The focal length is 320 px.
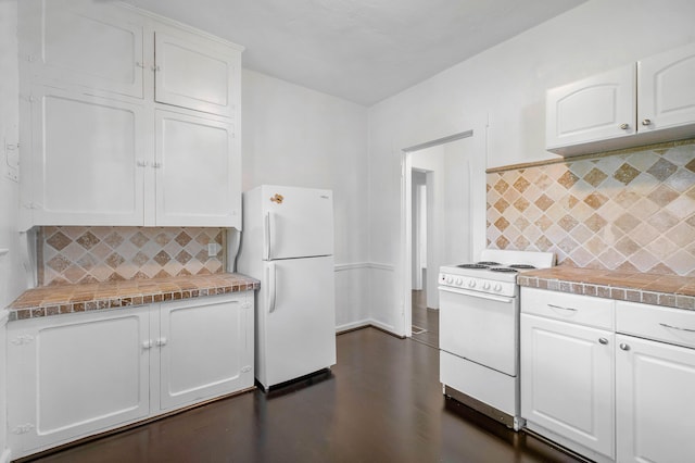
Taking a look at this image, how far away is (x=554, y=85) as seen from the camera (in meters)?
2.32

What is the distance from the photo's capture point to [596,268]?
212 centimetres

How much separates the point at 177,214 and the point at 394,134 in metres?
2.48

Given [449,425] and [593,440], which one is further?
[449,425]

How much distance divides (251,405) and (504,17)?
3.33 meters

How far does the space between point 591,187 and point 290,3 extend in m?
2.40

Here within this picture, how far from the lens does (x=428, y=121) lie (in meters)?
3.30

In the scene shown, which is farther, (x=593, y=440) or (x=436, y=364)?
(x=436, y=364)

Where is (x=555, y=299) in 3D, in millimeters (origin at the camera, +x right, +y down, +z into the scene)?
(1157, 378, 1771)

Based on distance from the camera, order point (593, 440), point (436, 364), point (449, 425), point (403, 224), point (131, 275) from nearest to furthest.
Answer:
point (593, 440) < point (449, 425) < point (131, 275) < point (436, 364) < point (403, 224)

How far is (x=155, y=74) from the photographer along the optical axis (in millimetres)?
2258

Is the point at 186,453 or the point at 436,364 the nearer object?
the point at 186,453

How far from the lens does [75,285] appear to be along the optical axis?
2215 mm

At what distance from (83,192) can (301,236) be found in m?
1.46

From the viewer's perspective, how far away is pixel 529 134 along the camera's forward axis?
2447mm

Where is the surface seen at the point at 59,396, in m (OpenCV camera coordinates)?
(-1.62, 0.92, 1.79)

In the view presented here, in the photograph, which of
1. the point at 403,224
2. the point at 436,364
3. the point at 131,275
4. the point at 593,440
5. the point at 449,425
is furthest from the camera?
the point at 403,224

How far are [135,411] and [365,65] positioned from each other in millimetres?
3256

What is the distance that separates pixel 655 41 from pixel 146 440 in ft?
12.6

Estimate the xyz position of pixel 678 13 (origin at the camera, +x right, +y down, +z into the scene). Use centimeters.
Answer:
(189, -124, 182)

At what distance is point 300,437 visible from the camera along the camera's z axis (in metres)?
1.91

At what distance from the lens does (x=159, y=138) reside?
2287 mm

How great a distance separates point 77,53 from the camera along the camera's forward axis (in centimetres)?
200
